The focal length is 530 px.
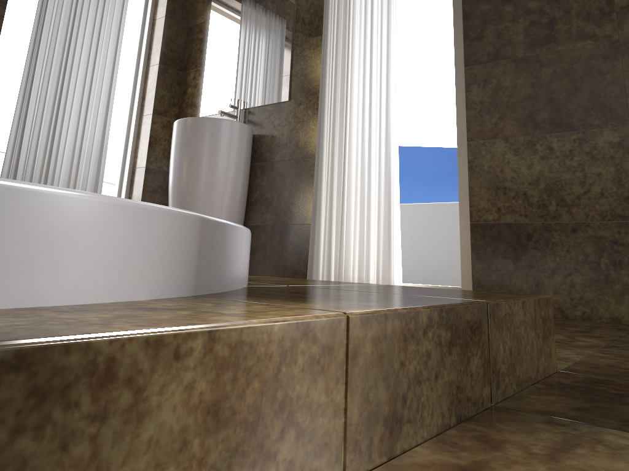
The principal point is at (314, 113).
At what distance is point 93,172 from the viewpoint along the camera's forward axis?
309 centimetres

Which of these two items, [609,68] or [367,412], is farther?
[609,68]

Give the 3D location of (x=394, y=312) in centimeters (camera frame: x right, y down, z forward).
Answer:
(8, 19, 50)

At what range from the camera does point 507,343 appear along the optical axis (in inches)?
28.9

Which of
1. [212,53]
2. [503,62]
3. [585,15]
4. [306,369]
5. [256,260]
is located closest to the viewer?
[306,369]

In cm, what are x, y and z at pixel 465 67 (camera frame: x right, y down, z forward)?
(71, -22, 248)

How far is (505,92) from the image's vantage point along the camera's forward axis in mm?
2331

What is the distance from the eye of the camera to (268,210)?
299cm

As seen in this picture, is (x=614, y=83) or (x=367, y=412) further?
(x=614, y=83)

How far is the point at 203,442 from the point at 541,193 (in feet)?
6.83

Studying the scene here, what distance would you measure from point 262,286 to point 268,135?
91.5 inches

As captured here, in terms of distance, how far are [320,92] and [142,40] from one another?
1.59 metres

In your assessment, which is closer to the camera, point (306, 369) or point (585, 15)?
point (306, 369)

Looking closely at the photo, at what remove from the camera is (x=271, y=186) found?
9.90 ft

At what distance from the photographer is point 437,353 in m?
0.56

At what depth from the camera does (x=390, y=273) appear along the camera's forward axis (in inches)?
94.3

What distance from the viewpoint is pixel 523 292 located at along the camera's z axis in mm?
2091

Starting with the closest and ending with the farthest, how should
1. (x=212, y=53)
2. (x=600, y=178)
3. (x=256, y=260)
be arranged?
(x=600, y=178)
(x=256, y=260)
(x=212, y=53)

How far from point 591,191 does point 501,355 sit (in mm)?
1554

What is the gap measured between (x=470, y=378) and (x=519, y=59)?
193 centimetres

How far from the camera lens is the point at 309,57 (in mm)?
3081

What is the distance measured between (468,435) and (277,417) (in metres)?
0.28

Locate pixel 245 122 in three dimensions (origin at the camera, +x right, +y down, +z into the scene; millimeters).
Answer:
(-426, 58, 3269)
